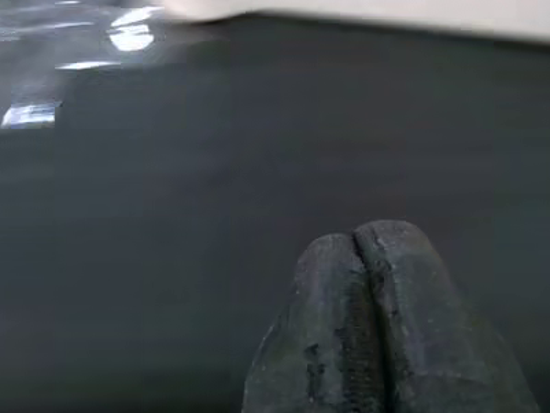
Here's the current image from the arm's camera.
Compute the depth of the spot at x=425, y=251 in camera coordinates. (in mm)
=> Roughly 81 millimeters from the viewpoint.
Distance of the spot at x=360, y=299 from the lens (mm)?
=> Depth: 68 millimeters.
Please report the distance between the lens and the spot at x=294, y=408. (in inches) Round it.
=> 2 inches, roughly.
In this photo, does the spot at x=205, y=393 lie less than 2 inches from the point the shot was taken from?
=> Nope.
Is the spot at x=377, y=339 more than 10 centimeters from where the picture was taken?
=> Nope.
